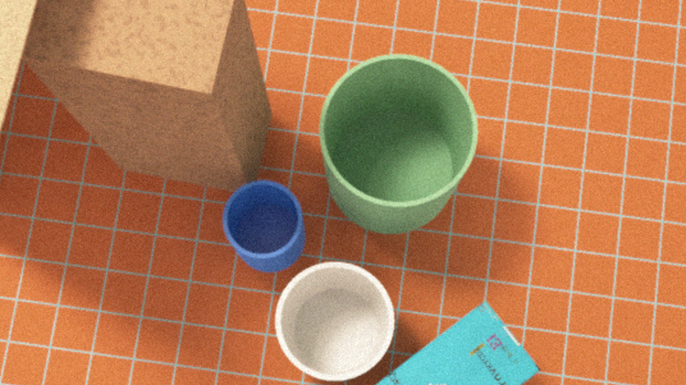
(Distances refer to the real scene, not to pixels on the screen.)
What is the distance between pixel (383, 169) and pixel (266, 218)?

6.5 cm

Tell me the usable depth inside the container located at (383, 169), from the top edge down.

6.8 cm

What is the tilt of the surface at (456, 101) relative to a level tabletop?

89°

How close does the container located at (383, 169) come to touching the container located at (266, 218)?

1.8 cm

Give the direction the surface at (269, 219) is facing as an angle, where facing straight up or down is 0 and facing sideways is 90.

0°

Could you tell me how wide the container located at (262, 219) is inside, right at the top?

3.3 cm

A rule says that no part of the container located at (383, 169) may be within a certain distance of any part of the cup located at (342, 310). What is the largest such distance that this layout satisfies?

2.6 cm

